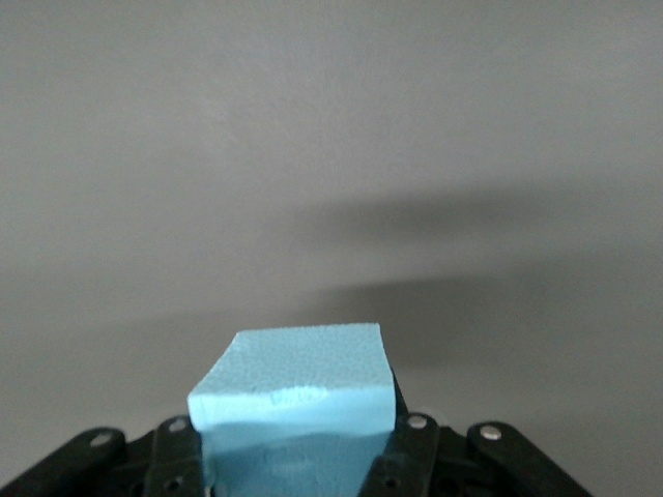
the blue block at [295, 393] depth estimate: 11.3 centimeters
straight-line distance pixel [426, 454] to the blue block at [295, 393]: 3.8 centimeters
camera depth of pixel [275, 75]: 23.9 centimeters
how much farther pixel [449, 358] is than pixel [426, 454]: 17.8 centimeters
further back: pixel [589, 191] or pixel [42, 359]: pixel [42, 359]
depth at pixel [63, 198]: 26.2 centimeters
